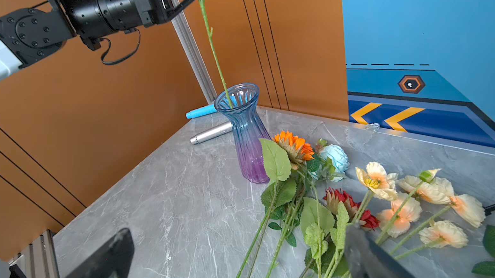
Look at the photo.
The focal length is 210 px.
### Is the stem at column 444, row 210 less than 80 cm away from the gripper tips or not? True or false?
true

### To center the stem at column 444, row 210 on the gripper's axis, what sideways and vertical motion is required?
34.3 cm right / 20.3 cm down

